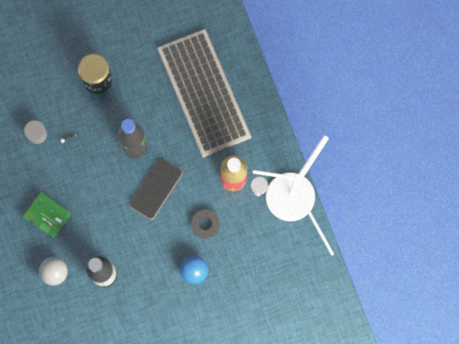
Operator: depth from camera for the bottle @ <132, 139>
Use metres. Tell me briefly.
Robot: The distance between the lens and the bottle @ <132, 139> is 2.77 m.
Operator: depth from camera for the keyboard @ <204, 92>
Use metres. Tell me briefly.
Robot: The distance between the lens and the keyboard @ <204, 92> is 2.95 m.
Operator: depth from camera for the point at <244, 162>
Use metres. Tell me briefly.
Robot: The distance between the lens and the point at <244, 162> is 2.80 m.
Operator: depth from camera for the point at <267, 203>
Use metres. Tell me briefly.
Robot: The distance between the lens and the point at <267, 203> is 2.90 m.
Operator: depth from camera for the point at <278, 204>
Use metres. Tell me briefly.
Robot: The distance between the lens and the point at <278, 204> is 2.90 m.
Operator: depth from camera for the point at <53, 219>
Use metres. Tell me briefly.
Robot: The distance between the lens and the point at <53, 219> is 2.87 m.
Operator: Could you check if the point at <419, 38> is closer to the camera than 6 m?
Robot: Yes
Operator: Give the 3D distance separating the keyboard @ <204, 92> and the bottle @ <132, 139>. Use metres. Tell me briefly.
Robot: The distance of the keyboard @ <204, 92> from the bottle @ <132, 139> is about 0.27 m.
